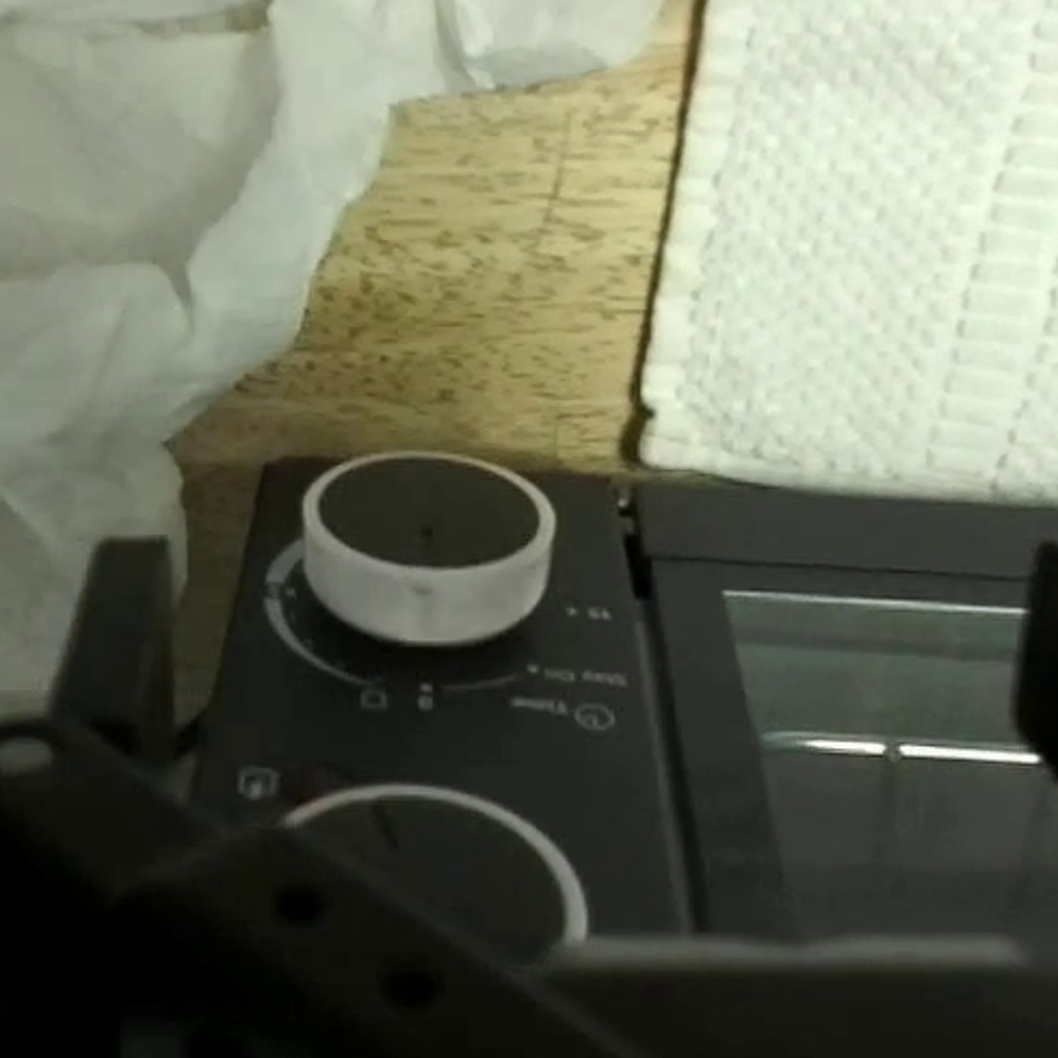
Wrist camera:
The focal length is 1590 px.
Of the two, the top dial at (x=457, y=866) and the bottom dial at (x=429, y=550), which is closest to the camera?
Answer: the top dial
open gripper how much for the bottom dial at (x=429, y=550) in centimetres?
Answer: 4.1 cm
